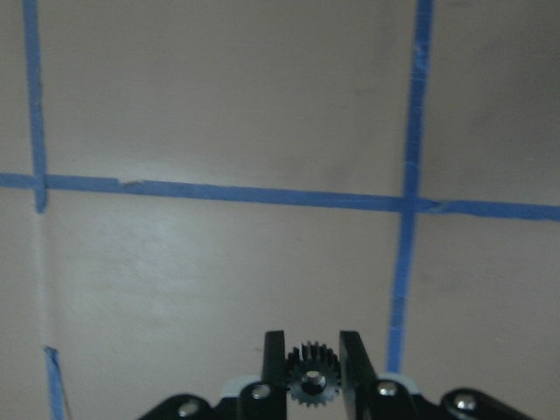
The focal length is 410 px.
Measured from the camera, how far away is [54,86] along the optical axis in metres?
0.263

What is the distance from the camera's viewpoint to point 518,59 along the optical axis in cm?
24.1

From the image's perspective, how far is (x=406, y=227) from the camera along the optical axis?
26.6 centimetres

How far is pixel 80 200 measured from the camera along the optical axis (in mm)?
277

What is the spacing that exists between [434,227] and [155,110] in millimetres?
196

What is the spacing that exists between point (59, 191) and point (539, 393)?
1.185 feet

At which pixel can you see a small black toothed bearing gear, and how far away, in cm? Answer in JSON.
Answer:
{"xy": [313, 383], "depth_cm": 15.3}

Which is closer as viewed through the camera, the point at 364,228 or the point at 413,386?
the point at 413,386

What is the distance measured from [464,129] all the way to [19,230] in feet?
1.003

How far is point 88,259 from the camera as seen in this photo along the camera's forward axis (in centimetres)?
28.5

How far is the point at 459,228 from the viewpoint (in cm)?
26.4

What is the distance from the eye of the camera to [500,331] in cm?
27.6

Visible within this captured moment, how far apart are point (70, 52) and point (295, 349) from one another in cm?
23.1

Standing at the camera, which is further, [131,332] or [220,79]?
[131,332]

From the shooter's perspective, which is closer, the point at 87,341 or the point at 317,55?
the point at 317,55

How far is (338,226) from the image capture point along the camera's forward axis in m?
0.269

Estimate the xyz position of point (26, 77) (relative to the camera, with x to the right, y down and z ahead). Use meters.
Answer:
(-0.165, -0.087, 0.263)

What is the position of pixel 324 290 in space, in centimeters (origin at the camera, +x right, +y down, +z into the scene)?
(3.0, 5.5, 27.8)
